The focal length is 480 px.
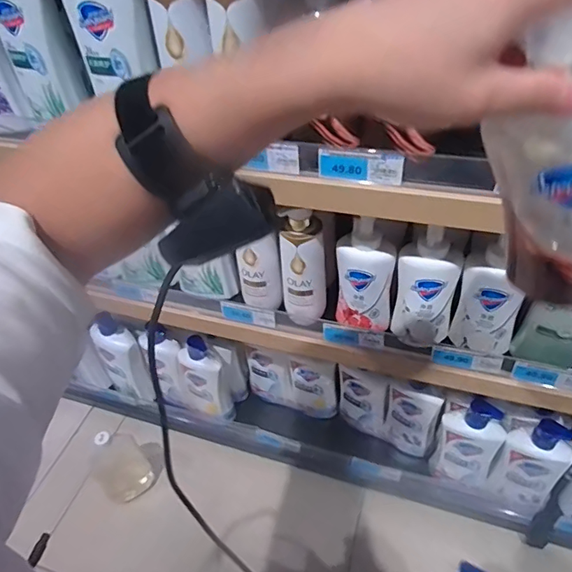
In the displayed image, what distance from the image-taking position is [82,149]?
0.841 ft

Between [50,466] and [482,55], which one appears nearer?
[482,55]

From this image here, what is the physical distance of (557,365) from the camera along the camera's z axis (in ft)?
2.257

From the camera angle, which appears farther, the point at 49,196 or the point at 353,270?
the point at 353,270

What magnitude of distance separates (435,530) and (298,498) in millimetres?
297

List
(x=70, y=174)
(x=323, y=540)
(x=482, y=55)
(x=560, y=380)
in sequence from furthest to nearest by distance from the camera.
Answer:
1. (x=323, y=540)
2. (x=560, y=380)
3. (x=70, y=174)
4. (x=482, y=55)

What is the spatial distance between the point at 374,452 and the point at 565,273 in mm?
840

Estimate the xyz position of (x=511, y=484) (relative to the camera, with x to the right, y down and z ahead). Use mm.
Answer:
(415, 364, 880)

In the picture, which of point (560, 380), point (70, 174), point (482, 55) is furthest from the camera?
point (560, 380)

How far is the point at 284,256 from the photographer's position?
756 mm

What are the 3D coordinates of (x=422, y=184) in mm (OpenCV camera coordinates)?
(158, -117, 553)

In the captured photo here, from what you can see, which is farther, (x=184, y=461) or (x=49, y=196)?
(x=184, y=461)

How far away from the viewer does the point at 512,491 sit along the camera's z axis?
2.911 ft

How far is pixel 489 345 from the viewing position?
716 millimetres

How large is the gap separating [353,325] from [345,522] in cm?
48.9

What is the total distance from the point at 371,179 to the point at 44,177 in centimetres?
37.7

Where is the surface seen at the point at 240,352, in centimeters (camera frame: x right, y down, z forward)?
(-10.3, 15.0, 108.8)

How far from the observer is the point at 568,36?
9.10 inches

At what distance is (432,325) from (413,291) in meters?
0.073

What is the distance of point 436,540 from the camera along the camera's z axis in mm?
1017

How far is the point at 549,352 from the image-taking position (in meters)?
0.709

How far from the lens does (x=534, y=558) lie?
94.2cm

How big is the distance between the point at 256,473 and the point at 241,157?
99.0 centimetres
